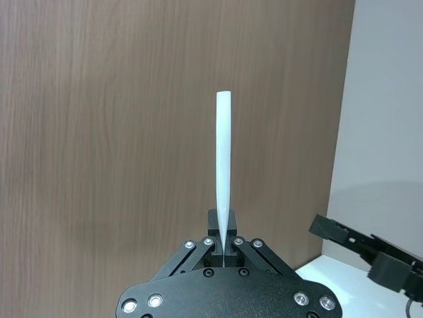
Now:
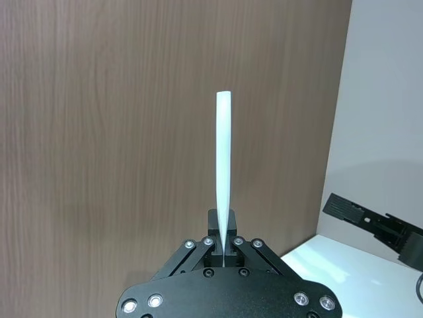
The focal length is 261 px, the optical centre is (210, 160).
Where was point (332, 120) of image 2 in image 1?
[334, 140]
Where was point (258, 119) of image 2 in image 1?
[258, 141]
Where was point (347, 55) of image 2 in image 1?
[348, 78]
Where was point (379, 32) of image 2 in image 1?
[378, 57]
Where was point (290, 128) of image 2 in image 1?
[291, 149]
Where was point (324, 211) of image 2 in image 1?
[310, 230]
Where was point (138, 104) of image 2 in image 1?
[143, 128]
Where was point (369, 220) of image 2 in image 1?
[354, 240]
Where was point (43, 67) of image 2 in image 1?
[59, 98]
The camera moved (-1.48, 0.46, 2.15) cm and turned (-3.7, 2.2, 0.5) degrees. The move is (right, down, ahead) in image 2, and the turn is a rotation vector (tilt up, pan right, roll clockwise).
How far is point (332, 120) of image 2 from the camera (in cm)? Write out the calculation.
In image 1: (334, 140)
Lens distortion: small
Corrected for the turn = (334, 140) rotated by (3.7, -2.2, -0.5) degrees = (323, 122)
Shift in x = 323 - 332 = -9 px, too small to triangulate
Estimated depth ≈ 72.3 cm
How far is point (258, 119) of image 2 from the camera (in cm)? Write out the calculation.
In image 1: (258, 141)
Lens distortion: small
Corrected for the turn = (258, 141) rotated by (3.7, -2.2, -0.5) degrees = (248, 124)
Shift in x = 248 - 258 = -10 px
Pixels from centre = 248 - 210 = 38 px
Depth = (focal length * move right - pixels from centre * move ahead) / shift = (261 * (-1.48) - 38 * 2.15) / (-10) = (-386.28 - 81.7) / (-10) = -467.98 / (-10) = 46.8 cm
